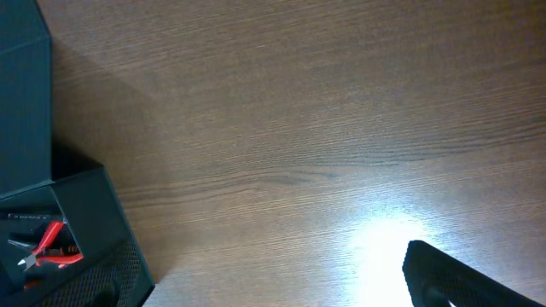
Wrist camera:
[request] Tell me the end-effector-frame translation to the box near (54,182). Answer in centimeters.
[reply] Left 22.0 centimeters / down 7.2 centimeters / forward 16.7 centimeters
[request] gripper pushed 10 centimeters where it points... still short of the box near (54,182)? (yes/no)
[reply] Yes
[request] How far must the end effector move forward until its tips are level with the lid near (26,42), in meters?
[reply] 0.285 meters
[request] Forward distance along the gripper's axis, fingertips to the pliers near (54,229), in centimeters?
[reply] 21.0 centimeters
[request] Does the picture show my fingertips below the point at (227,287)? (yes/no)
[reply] No
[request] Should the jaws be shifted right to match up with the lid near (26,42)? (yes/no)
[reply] No
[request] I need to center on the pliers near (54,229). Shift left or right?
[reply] Left
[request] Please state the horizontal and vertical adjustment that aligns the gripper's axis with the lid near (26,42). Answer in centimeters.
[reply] Left 30.0 centimeters / up 5.5 centimeters
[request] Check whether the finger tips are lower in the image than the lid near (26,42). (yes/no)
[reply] Yes
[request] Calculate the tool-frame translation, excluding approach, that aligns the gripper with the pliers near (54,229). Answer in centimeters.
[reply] Left 28.4 centimeters / down 16.9 centimeters
